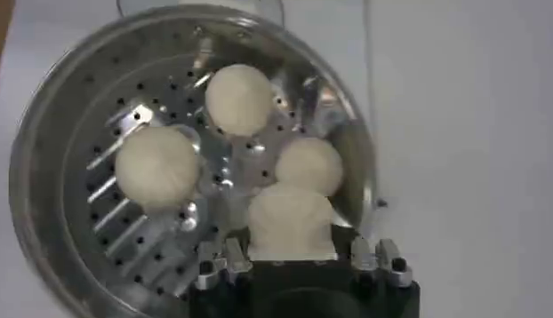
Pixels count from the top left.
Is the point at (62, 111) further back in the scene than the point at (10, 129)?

No

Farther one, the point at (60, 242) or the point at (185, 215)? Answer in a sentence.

Of the two, the point at (60, 242) and the point at (185, 215), the farther is the point at (185, 215).

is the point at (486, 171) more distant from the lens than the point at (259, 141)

Yes

